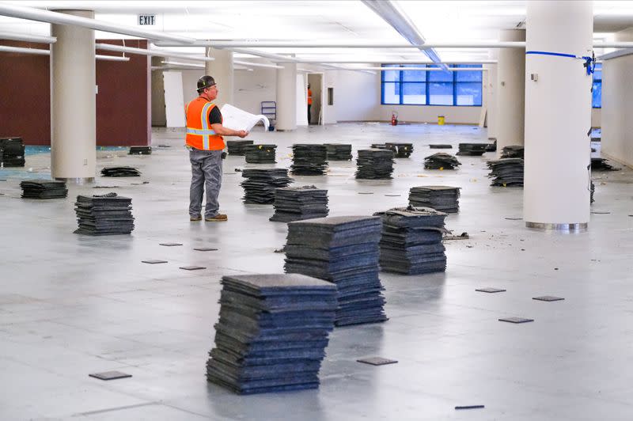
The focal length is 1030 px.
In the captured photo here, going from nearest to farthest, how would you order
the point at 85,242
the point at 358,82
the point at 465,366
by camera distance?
the point at 465,366
the point at 85,242
the point at 358,82

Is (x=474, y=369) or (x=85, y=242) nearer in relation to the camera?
(x=474, y=369)

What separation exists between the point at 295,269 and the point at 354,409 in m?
2.84

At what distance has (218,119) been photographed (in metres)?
15.1

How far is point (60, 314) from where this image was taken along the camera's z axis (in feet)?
28.0

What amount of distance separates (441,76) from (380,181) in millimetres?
53447

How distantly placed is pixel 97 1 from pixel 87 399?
16.2 m

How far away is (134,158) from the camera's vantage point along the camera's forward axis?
3152 centimetres

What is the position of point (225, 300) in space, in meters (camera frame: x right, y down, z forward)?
(-0.57, 0.57, 6.56)

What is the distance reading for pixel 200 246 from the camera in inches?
504

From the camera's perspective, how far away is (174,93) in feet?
192

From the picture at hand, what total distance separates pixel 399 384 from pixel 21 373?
2.41m

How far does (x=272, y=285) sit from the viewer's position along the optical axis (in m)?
6.27

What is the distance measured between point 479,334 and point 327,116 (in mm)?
63053

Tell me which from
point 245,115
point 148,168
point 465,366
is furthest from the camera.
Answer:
point 148,168

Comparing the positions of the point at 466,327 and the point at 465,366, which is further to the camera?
the point at 466,327

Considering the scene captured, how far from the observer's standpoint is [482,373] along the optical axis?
670 cm

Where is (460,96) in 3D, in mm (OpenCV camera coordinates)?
(10495, -8253, 75125)

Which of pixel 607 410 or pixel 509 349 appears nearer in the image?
pixel 607 410

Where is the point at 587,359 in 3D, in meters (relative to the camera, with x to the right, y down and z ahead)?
(1.87, 1.03, 7.11)

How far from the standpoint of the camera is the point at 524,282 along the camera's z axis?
34.1 ft

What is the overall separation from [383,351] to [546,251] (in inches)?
227

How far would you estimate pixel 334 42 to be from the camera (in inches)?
1001
